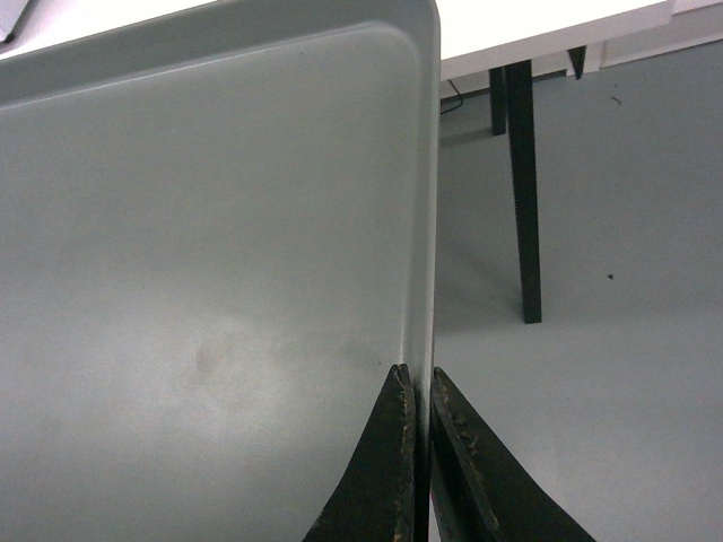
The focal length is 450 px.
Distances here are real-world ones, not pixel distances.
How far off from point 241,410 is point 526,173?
700mm

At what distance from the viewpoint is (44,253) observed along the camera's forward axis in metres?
0.161

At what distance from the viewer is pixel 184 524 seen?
0.108 m

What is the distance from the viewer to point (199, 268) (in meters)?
0.139

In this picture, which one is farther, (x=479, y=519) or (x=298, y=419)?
(x=298, y=419)

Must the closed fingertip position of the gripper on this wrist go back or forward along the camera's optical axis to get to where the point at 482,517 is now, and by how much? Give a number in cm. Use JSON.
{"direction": "back", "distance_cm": 3.9}

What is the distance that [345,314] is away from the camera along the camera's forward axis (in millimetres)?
119

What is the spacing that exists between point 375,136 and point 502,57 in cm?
27.5

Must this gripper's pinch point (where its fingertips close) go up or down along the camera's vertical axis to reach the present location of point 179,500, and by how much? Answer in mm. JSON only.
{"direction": "down", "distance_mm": 31}

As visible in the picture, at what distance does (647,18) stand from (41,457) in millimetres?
427

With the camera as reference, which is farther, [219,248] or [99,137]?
[99,137]

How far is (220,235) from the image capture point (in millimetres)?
142

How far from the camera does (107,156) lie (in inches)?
6.90

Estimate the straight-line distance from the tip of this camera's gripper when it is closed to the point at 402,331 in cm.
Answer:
1.5

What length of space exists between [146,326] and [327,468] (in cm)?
7.1

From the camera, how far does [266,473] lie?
106 mm

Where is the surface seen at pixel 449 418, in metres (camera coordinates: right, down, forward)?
(0.014, 0.025, 0.081)

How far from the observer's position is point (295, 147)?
15.1 cm

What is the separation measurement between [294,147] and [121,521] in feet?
0.385

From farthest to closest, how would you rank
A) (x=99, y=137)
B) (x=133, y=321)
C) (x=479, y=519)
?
1. (x=99, y=137)
2. (x=133, y=321)
3. (x=479, y=519)

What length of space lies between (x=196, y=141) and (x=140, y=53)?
54 millimetres

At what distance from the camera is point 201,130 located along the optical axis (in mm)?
167

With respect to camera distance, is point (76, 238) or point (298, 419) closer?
point (298, 419)

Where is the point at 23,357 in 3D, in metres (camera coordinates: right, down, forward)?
(-0.111, 0.025, 0.144)

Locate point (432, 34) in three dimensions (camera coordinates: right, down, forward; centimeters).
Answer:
(1.9, -7.8, 14.3)

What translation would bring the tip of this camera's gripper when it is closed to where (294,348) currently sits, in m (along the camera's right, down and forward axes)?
(-0.029, -0.005, 0.018)

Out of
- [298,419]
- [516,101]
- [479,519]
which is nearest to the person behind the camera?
[479,519]
